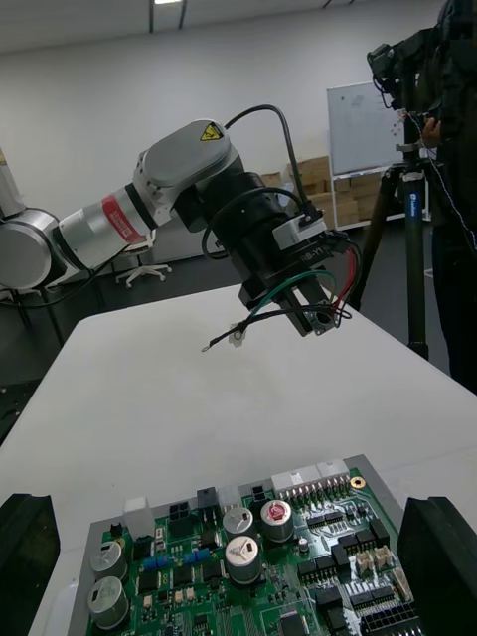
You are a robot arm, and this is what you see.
nearest pick (the surface at [80, 402], the surface at [309, 433]): the surface at [309, 433]
distant one of the surface at [220, 472], the board at [258, 576]: the surface at [220, 472]
the surface at [356, 220] distance from lens: 4.67 m
camera depth of the surface at [377, 369]: 0.65 m
measured depth of the surface at [371, 560]: 0.20 m
depth of the surface at [91, 546]: 0.24 m
the surface at [377, 369] ↔ the surface at [80, 402] distance: 0.53 m
